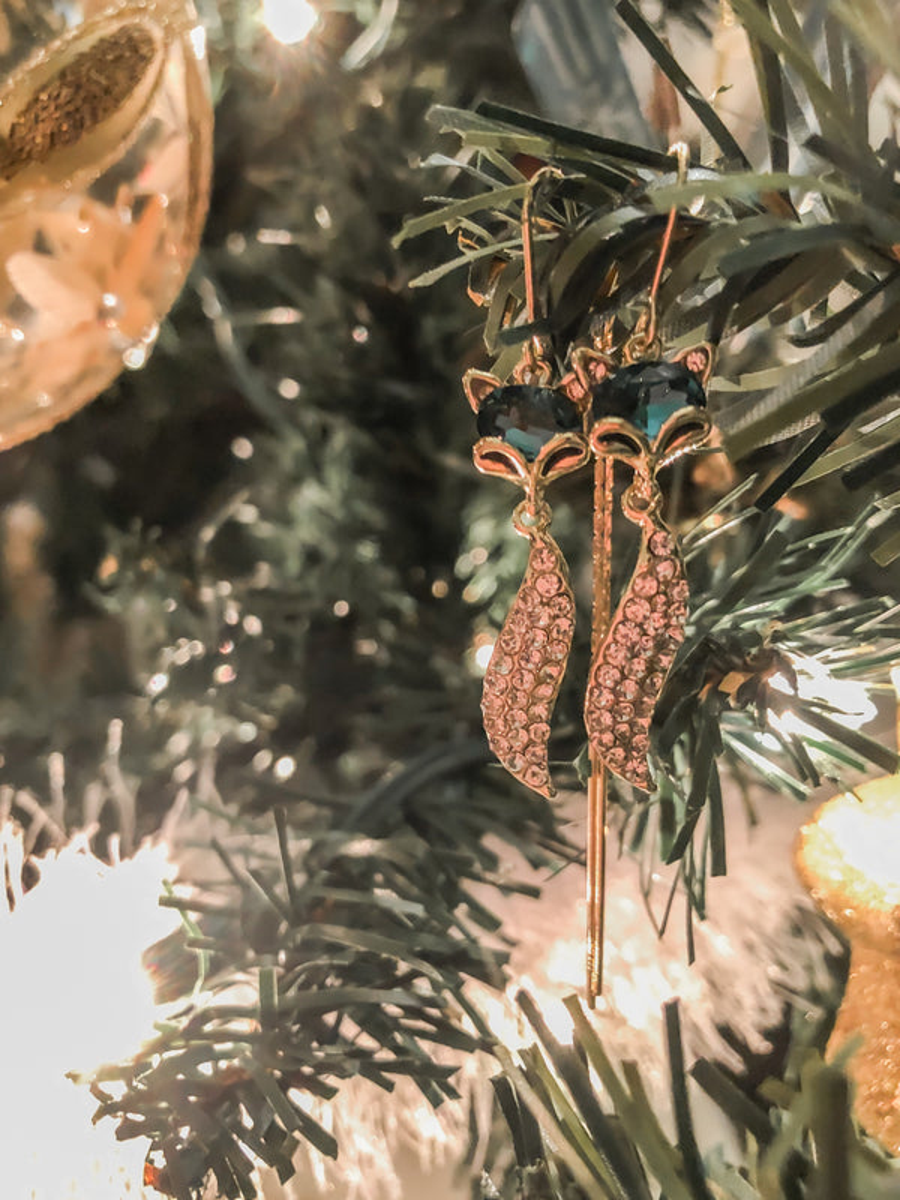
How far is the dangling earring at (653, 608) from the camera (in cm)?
8.3
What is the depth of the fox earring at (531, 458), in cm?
9.0
